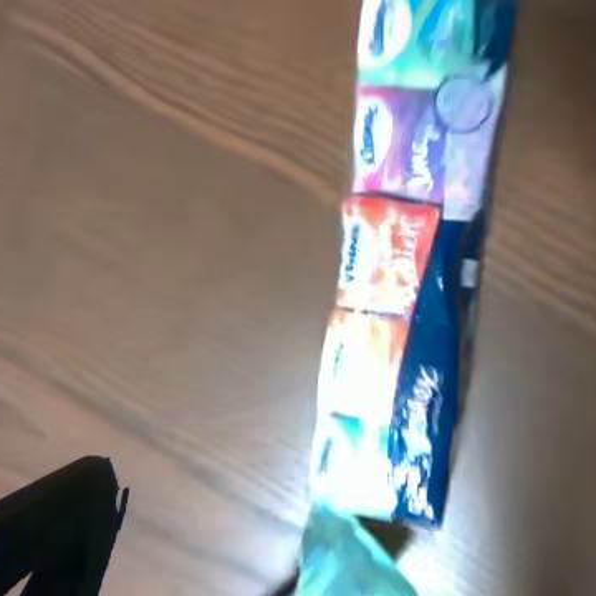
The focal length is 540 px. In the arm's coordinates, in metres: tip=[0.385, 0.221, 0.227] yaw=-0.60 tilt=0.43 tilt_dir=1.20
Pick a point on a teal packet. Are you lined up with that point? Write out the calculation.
Teal packet: pixel (341, 562)
Going straight down, the gripper lands at: (413, 356)
Error right in the image ≈ -0.040 m
Error up in the image ≈ -0.123 m
Image right, in the arm's axes = (cos(yaw), sin(yaw)) = (cos(-0.60), sin(-0.60)) = (0.825, -0.565)
Image up, in the arm's axes = (-sin(yaw), cos(yaw)) = (0.565, 0.825)
Move = error right × image right + error up × image up = -0.040 × (0.825, -0.565) + (-0.123) × (0.565, 0.825) = (-0.102, -0.079) m
Target = tip + move = (0.385, 0.221) + (-0.102, -0.079) = (0.283, 0.142) m
Length of the move = √((-0.102)² + (-0.079)²) = 0.129 m
Lined up (within 0.02 m)? 0.129 ≥ 0.02, so no
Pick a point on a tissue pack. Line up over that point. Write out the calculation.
Tissue pack: pixel (401, 298)
Going straight down, the gripper lands at: (413, 356)
Error right in the image ≈ -0.006 m
Error up in the image ≈ 0.028 m
Image right, in the arm's axes = (cos(yaw), sin(yaw)) = (cos(-0.60), sin(-0.60)) = (0.825, -0.565)
Image up, in the arm's axes = (-sin(yaw), cos(yaw)) = (0.565, 0.825)
Move = error right × image right + error up × image up = -0.006 × (0.825, -0.565) + 0.028 × (0.565, 0.825) = (0.011, 0.026) m
Target = tip + move = (0.385, 0.221) + (0.011, 0.026) = (0.396, 0.247) m
Length of the move = √(0.011² + 0.026²) = 0.028 m
Lined up to begin with (within 0.02 m)? 0.028 ≥ 0.02, so no
